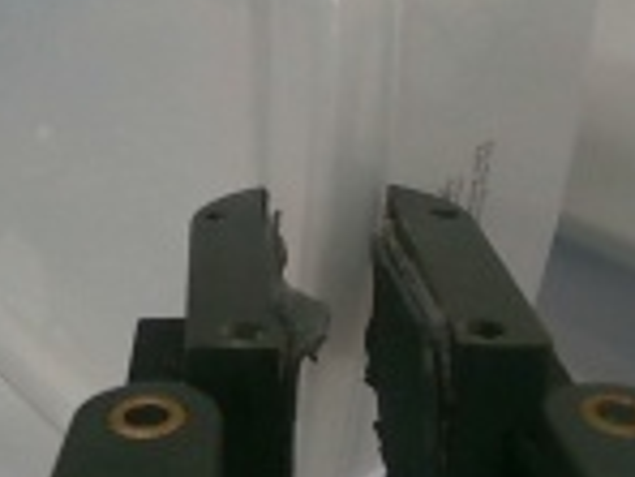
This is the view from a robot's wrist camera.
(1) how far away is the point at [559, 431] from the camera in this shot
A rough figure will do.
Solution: 7 centimetres.
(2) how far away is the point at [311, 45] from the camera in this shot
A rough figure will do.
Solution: 10 centimetres.
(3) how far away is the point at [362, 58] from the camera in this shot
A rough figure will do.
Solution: 10 centimetres.
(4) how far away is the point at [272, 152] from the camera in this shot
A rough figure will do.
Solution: 11 centimetres.
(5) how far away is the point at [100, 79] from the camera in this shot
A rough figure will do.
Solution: 16 centimetres.
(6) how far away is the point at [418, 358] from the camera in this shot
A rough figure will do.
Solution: 8 centimetres.
